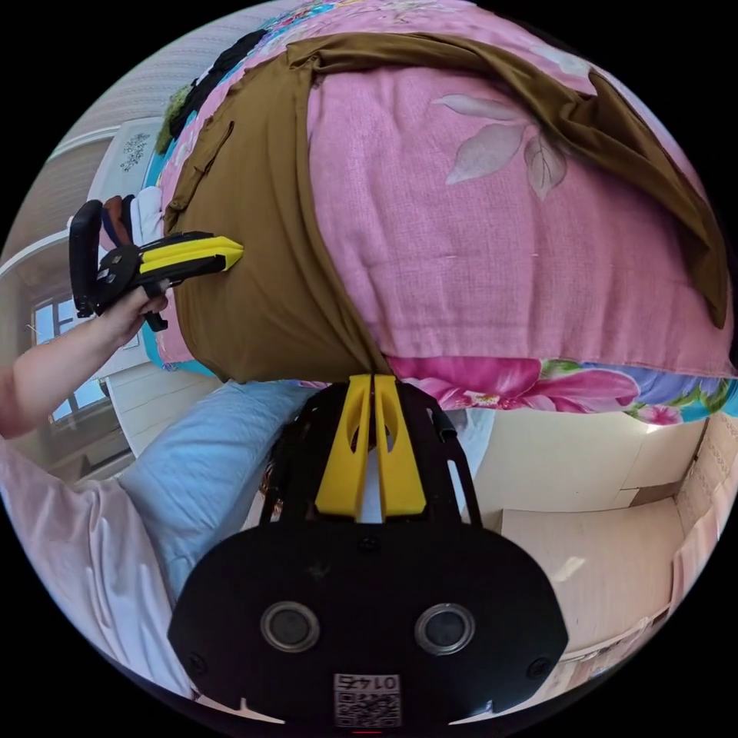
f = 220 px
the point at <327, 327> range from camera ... 15.9 centimeters
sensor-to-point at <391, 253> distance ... 11.4 centimeters
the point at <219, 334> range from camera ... 25.0 centimeters
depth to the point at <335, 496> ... 6.1 centimeters
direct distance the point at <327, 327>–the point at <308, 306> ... 2.2 centimeters
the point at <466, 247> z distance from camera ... 9.7 centimeters
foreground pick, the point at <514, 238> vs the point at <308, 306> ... the point at <514, 238>
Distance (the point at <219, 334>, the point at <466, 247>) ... 29.8 centimeters
